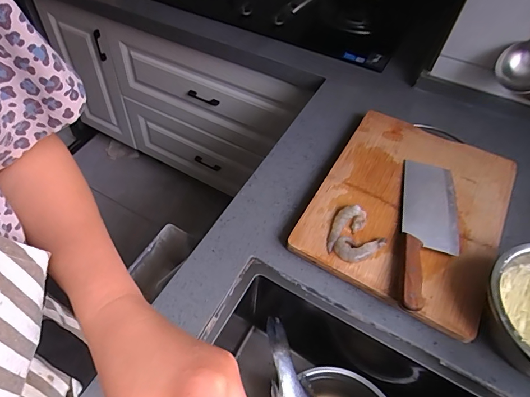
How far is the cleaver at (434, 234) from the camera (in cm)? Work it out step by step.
Edges: (418, 161), (417, 311)
True size ≈ 22.5 cm
Size in pixels = √((418 - 417)² + (311 - 161)²) = 150 px
Focal length ≈ 370 px
Distance from the camera = focal length · true size / size in pixels = 370 · 22.5 / 150 = 55.5 cm
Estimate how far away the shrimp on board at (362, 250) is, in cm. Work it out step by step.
Edges: (333, 244), (382, 247)
True size ≈ 7.2 cm
Size in pixels = √((382 - 333)² + (247 - 244)²) = 49 px
Distance from the camera = focal length · true size / size in pixels = 370 · 7.2 / 49 = 54.4 cm
